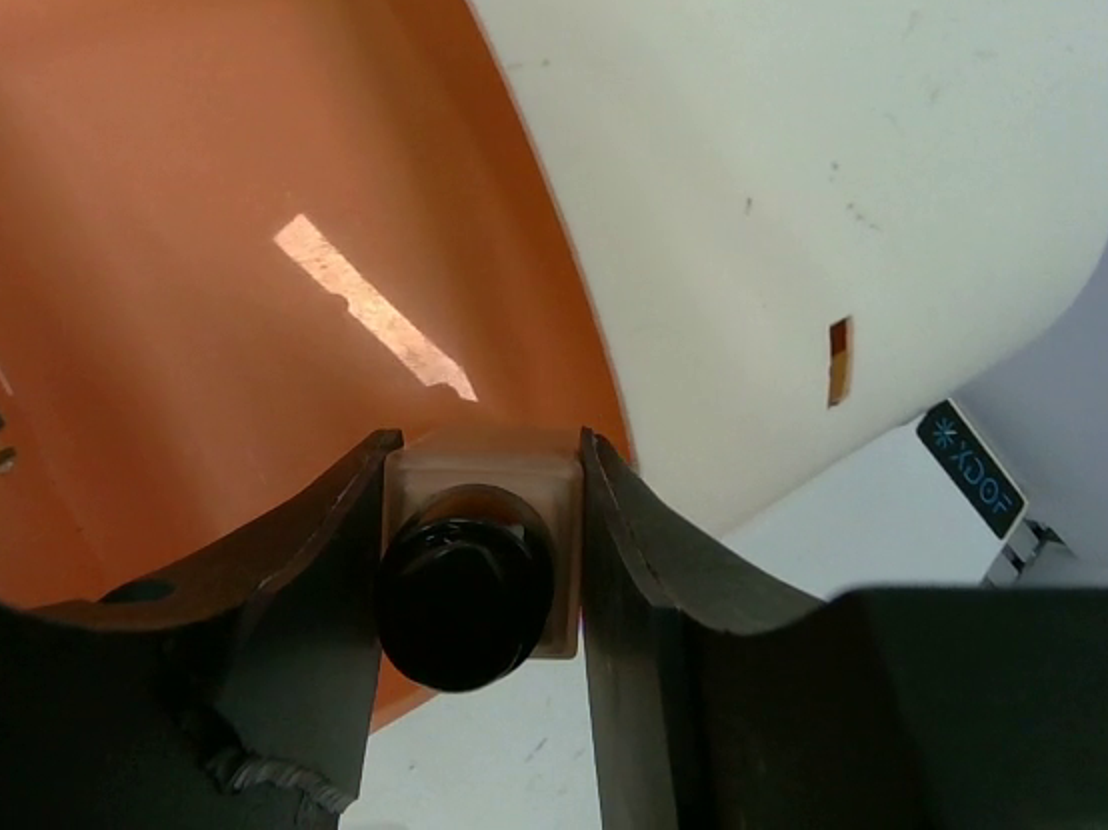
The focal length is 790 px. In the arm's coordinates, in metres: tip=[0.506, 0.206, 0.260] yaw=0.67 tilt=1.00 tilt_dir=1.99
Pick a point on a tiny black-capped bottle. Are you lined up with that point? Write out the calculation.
Tiny black-capped bottle: pixel (477, 577)
Spot straight below the gripper: (489, 449)
Offset right in the image ≈ -0.018 m
Offset up in the image ≈ -0.014 m
Image right, in the arm's axes = (cos(yaw), sin(yaw)) = (cos(0.67), sin(0.67)) = (0.784, 0.621)
Image up, in the arm's axes = (-sin(yaw), cos(yaw)) = (-0.621, 0.784)
Move = offset right · image right + offset up · image up = -0.018 · (0.784, 0.621) + (-0.014) · (-0.621, 0.784) = (-0.005, -0.022) m
Target = tip + move = (0.506, 0.206) + (-0.005, -0.022) = (0.501, 0.184) m
Length of the move = √((-0.005)² + (-0.022)²) = 0.023 m
Lined up (within 0.02 m)? 0.023 ≥ 0.02, so no
